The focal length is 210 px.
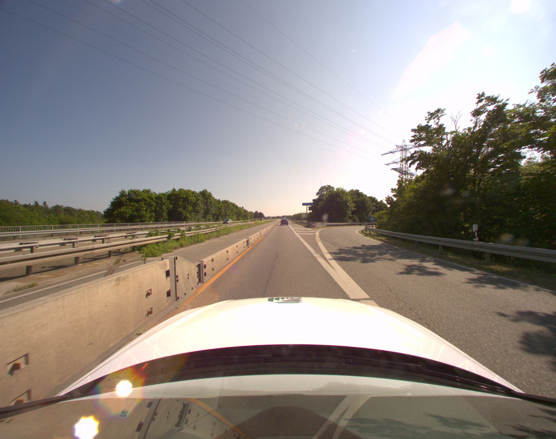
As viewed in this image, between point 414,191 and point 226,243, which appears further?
point 414,191

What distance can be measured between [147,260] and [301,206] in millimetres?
49666

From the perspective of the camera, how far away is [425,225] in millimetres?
15587

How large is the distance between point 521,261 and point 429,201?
6.97m

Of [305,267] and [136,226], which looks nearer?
[305,267]

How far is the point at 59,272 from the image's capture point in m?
6.18

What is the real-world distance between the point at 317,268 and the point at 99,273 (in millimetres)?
6737

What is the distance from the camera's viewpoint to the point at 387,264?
22.9 feet

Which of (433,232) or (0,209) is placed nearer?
(433,232)

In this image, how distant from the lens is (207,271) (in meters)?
5.50

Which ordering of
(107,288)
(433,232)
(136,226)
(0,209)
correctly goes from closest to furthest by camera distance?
(107,288) < (433,232) < (136,226) < (0,209)

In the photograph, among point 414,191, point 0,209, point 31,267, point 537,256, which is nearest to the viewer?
point 537,256

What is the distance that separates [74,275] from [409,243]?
653 inches

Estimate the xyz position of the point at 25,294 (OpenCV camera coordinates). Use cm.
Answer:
(-573, 168, 465)

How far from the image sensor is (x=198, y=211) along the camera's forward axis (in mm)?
57719

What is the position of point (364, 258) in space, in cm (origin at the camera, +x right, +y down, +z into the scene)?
(321, 153, 807)

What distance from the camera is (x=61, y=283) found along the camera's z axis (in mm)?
5449

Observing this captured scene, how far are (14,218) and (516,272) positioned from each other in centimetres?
13117

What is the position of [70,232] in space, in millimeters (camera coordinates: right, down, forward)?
(-20959, 1350, 20589)

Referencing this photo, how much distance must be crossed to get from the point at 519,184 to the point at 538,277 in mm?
5827

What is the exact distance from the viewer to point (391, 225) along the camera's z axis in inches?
856

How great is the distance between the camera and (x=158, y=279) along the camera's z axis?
3352 mm

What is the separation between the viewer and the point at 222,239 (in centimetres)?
1753
